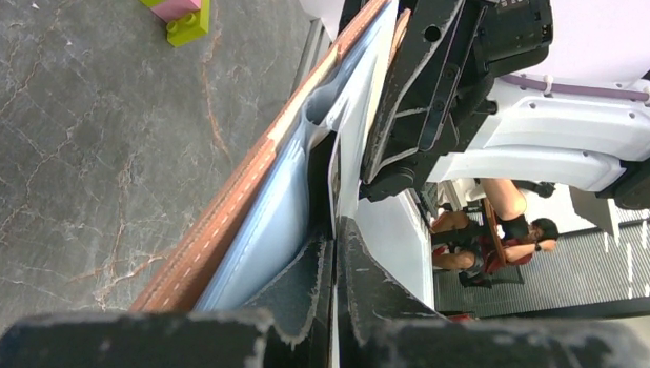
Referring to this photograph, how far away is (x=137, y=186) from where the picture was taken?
28.4 cm

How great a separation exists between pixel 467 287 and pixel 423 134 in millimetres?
4214

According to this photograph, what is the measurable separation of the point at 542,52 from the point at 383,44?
8.53 inches

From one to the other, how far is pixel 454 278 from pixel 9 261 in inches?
169.69

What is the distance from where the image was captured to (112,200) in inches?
10.40

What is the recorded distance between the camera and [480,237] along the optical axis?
366.3 centimetres

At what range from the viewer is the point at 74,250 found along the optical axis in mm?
237

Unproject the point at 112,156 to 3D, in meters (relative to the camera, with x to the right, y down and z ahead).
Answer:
(-0.125, -0.017, 0.271)

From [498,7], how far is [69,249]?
28.9cm

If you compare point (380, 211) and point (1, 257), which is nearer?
point (1, 257)

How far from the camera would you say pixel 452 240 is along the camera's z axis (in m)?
3.76

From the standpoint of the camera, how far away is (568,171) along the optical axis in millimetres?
439

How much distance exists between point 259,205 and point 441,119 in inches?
7.09

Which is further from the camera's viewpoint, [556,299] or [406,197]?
[556,299]

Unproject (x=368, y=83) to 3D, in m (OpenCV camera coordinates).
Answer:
(0.014, -0.031, 0.139)

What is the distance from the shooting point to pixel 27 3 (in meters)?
0.24

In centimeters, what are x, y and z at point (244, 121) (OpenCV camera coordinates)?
(-7.3, -5.8, 41.8)

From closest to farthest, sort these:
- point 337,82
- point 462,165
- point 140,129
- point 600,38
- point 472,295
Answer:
point 337,82
point 140,129
point 462,165
point 600,38
point 472,295

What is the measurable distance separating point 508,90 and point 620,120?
104 millimetres

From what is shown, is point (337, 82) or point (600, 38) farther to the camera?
point (600, 38)

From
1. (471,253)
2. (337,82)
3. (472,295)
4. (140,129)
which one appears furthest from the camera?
(472,295)

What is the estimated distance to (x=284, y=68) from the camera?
1.734ft

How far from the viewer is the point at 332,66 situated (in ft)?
0.41
